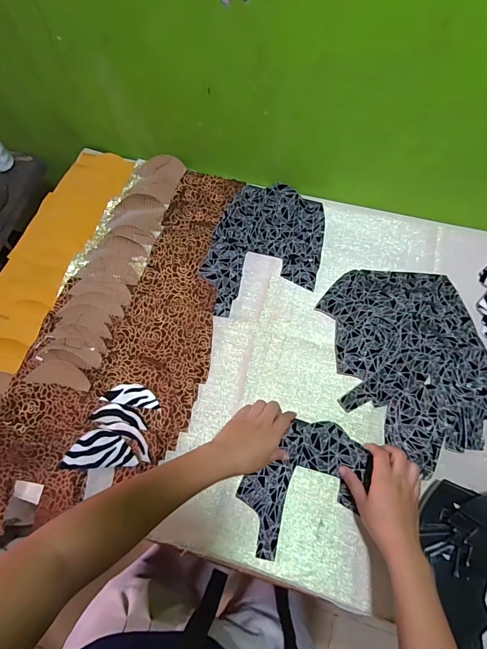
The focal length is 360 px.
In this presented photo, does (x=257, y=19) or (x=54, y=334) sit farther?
(x=54, y=334)

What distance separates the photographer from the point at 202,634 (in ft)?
1.268

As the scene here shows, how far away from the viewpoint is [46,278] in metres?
0.621

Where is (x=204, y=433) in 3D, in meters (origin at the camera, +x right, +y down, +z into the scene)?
(-0.059, 0.160, 0.535)

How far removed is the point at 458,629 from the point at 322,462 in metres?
0.230

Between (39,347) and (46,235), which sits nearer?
(39,347)

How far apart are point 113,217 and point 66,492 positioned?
0.447 metres

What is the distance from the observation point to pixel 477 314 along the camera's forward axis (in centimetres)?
60.2

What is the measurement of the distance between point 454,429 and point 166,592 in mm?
471

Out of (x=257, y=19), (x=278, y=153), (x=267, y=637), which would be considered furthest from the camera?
(x=278, y=153)

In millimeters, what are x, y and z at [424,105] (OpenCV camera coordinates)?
(240, -293, 495)

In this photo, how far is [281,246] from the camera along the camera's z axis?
2.078ft

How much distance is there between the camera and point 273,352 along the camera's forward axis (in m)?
0.578

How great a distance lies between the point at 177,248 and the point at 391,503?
1.603 ft

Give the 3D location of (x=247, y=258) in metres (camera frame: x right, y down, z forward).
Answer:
(0.005, -0.115, 0.628)

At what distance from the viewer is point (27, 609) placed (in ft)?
0.877

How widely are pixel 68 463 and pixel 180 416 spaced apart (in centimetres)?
16.9

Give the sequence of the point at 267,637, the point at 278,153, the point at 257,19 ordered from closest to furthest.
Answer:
the point at 257,19 → the point at 267,637 → the point at 278,153

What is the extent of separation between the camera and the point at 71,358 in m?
0.550

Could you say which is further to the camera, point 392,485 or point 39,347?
point 39,347

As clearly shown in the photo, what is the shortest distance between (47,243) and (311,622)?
1.239 m

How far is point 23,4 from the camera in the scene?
0.494 metres

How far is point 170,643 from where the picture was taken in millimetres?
373
